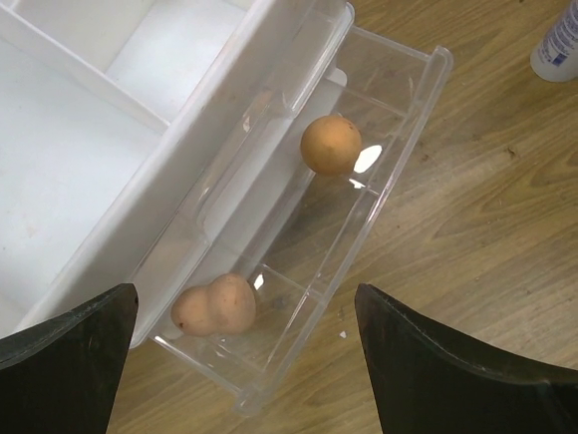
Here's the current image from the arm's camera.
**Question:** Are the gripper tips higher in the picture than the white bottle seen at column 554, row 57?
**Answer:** no

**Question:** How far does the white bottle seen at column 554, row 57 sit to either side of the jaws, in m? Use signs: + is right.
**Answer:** 0.245

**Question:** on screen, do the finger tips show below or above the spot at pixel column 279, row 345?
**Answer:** above

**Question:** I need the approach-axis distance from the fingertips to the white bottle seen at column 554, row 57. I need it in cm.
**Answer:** 23.6

